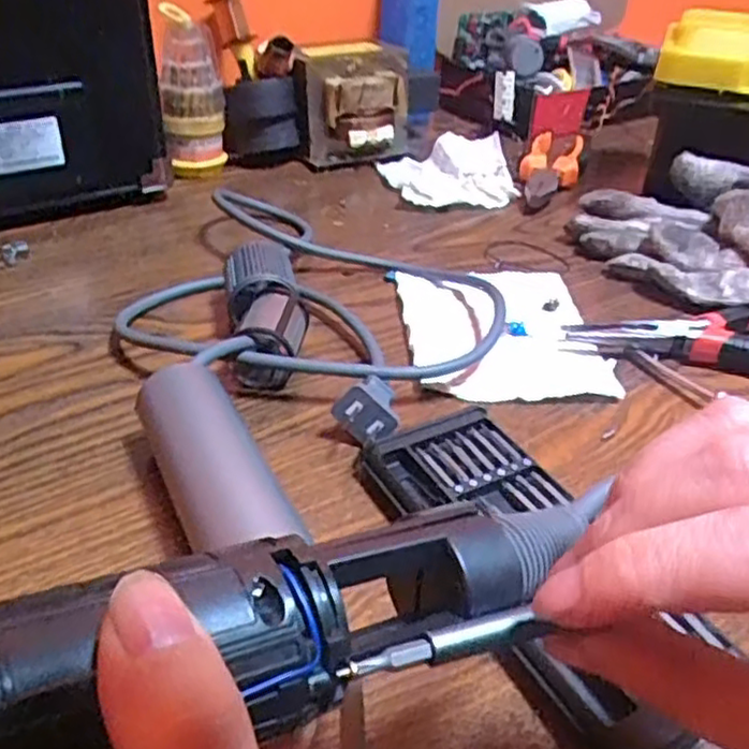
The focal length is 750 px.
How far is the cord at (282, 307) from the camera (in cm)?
41.9
